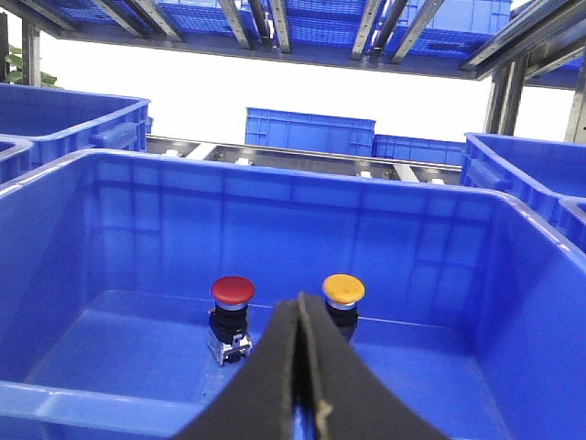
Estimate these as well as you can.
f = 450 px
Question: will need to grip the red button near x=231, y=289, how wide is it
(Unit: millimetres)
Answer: 38

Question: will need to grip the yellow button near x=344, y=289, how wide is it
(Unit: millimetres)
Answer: 38

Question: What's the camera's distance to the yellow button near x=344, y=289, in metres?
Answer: 0.409

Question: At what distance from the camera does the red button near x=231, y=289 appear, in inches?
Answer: 15.8

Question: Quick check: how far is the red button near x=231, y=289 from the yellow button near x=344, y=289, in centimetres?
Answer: 10.2

